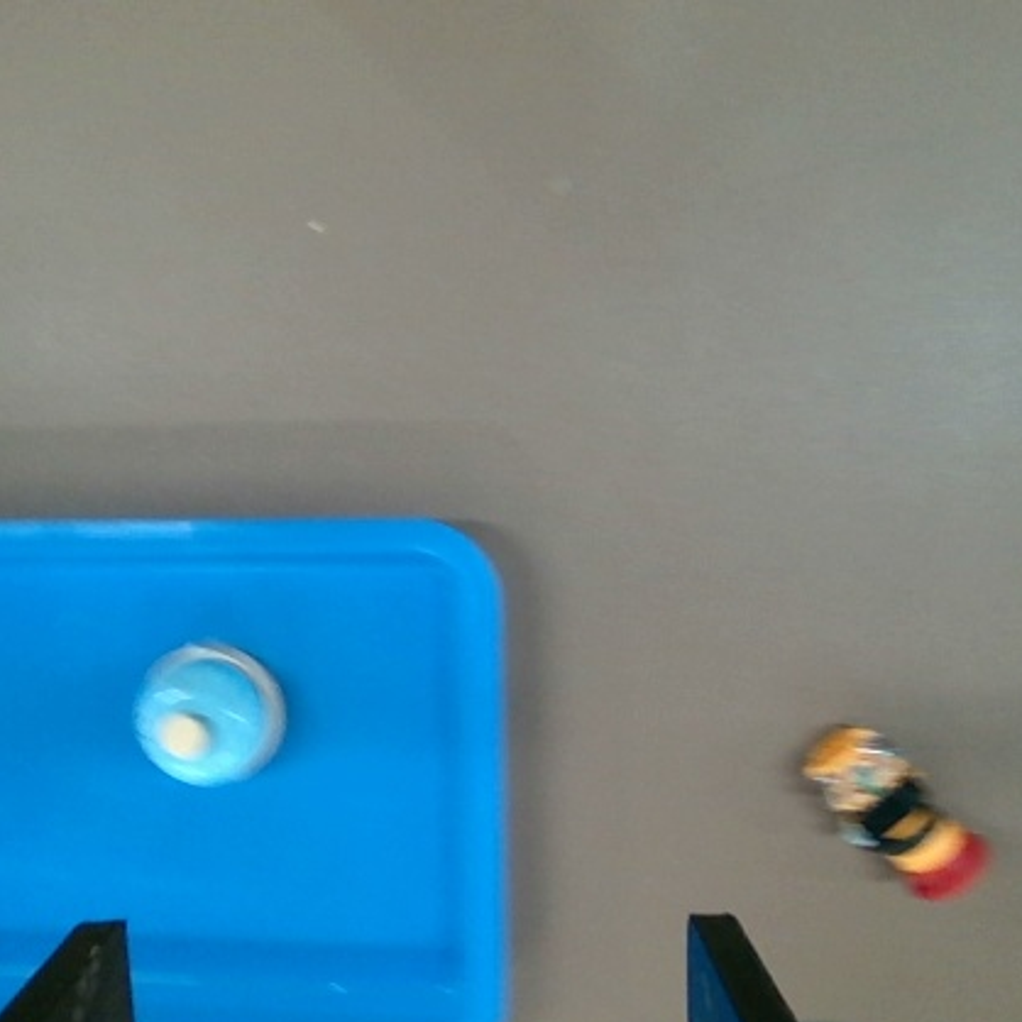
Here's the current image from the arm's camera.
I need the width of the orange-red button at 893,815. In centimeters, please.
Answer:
4.0 cm.
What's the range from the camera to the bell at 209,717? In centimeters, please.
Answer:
41.9 cm.
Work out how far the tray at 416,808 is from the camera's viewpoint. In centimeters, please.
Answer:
45.5 cm.
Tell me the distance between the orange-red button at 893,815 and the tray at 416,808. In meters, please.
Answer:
0.213 m.
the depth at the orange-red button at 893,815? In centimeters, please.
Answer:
40.3 cm.
